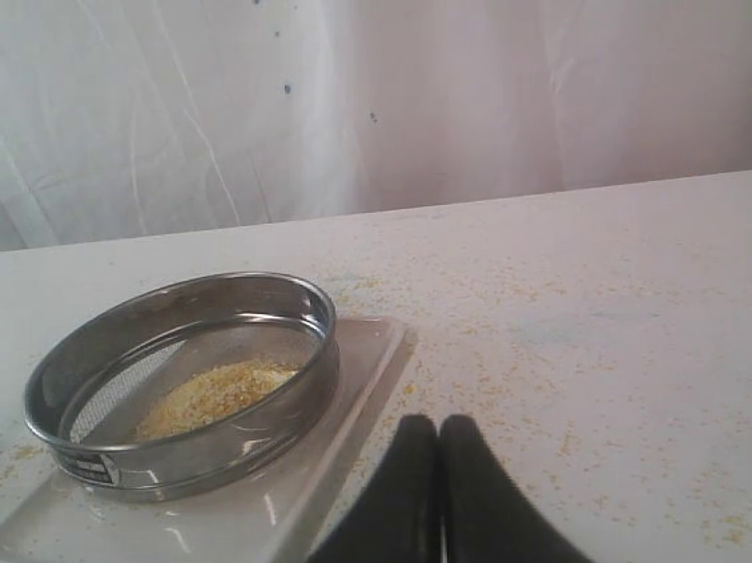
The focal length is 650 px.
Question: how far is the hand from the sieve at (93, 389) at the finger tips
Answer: 44.2 centimetres.

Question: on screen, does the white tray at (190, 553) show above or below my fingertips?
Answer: Below.

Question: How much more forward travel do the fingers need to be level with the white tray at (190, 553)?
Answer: 18.4 centimetres.

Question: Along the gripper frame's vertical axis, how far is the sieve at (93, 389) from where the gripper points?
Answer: Down: 16.2 centimetres.

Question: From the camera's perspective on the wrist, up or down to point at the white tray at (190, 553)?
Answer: Down.

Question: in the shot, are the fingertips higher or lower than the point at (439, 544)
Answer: Higher.

